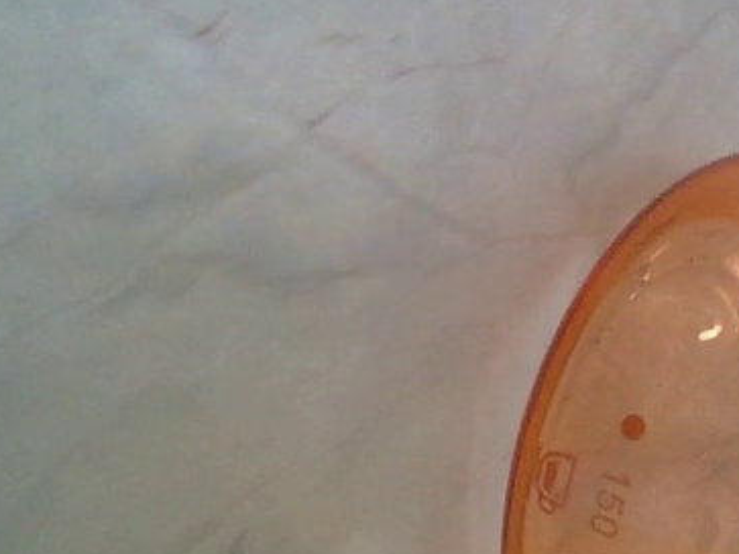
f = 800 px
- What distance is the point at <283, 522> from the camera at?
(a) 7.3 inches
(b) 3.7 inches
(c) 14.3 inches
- (b) 3.7 inches
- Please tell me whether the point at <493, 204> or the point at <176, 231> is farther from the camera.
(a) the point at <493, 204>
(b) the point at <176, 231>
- (a) the point at <493, 204>
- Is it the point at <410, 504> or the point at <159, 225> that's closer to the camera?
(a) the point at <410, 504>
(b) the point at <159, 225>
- (b) the point at <159, 225>
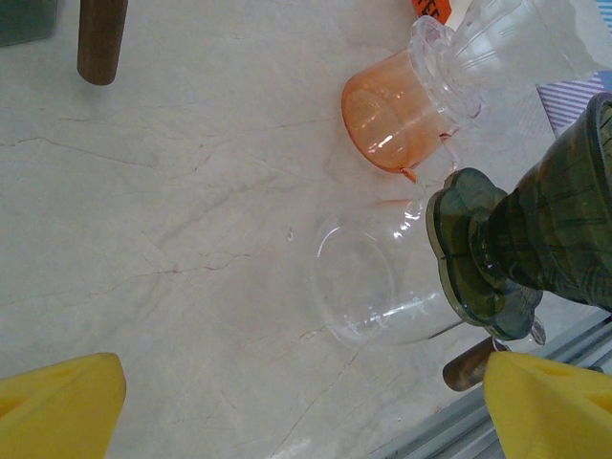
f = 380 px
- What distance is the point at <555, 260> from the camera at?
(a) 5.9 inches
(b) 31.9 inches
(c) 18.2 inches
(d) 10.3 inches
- (a) 5.9 inches
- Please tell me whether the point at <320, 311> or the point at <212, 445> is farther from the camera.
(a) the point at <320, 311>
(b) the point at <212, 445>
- (a) the point at <320, 311>
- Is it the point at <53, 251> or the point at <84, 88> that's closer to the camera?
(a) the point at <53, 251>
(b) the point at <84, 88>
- (a) the point at <53, 251>
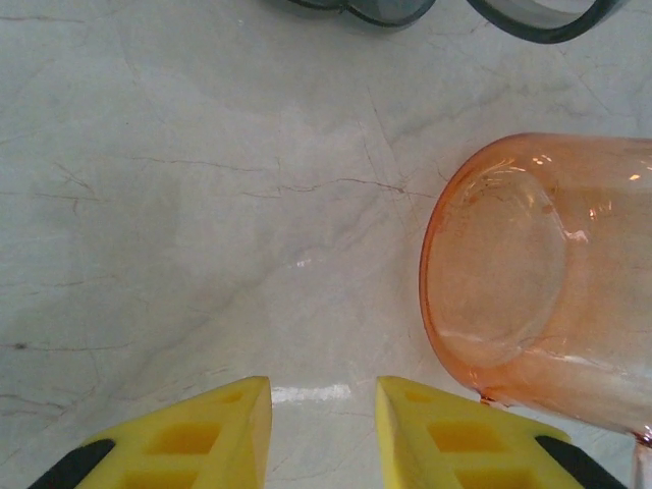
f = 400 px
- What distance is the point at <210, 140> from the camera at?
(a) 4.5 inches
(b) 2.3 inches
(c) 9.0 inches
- (a) 4.5 inches
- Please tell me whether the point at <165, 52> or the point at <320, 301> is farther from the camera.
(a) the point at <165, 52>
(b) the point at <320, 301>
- (b) the point at <320, 301>
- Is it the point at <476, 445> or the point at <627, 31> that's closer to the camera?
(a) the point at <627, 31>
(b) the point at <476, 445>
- (b) the point at <476, 445>
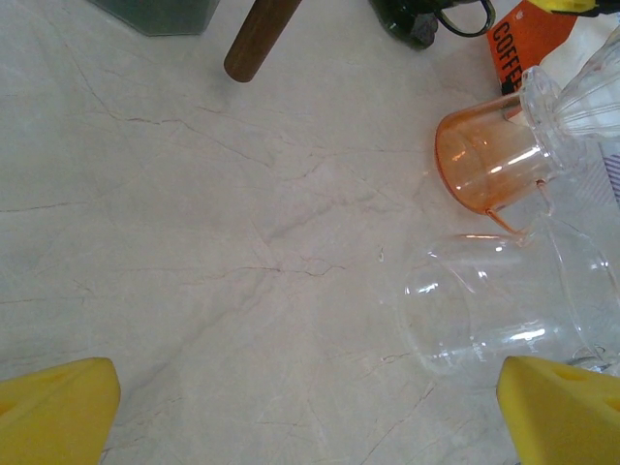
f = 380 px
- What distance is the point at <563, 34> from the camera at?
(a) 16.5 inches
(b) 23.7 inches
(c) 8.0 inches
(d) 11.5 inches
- (a) 16.5 inches
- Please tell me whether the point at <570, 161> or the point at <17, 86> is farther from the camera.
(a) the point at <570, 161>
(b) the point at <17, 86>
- (a) the point at <570, 161>
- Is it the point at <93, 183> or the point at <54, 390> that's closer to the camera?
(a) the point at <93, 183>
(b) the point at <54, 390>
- (b) the point at <54, 390>
